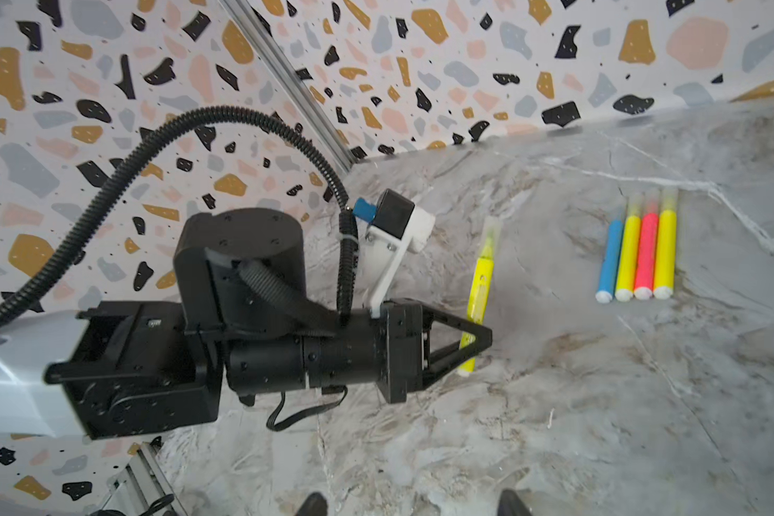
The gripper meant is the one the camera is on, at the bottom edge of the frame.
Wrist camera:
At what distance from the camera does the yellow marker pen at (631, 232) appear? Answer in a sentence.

The camera is 15 in from the yellow marker pen at (631, 232).

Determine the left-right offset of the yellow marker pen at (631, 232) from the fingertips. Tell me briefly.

Estimate: 10 in to the right.

